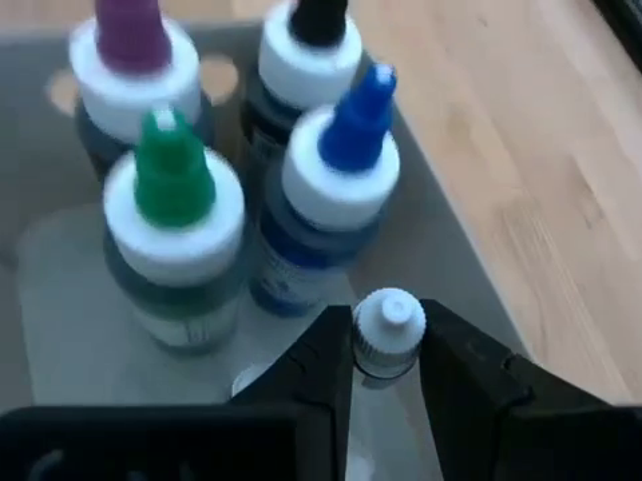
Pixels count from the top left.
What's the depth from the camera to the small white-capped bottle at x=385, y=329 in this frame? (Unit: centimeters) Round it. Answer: 8
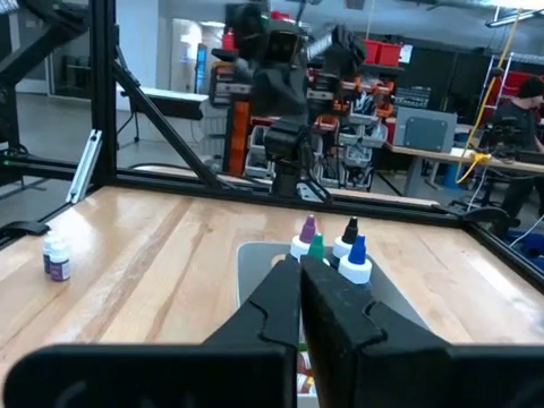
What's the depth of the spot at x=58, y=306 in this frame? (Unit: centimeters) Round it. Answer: 36
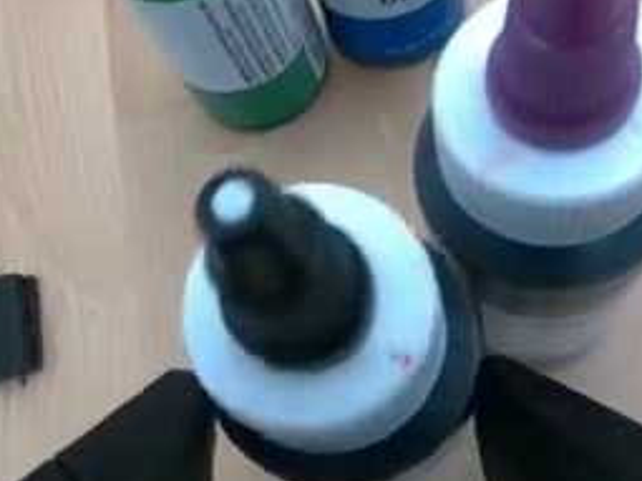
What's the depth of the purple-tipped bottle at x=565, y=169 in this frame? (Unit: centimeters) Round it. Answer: 9
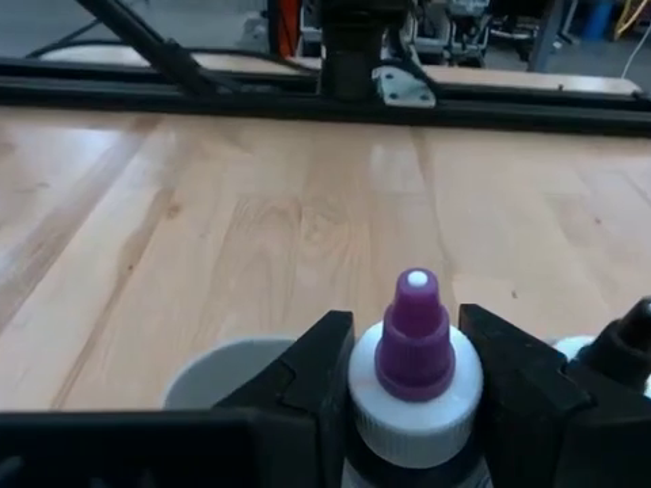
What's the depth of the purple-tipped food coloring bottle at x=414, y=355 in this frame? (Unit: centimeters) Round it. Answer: 7
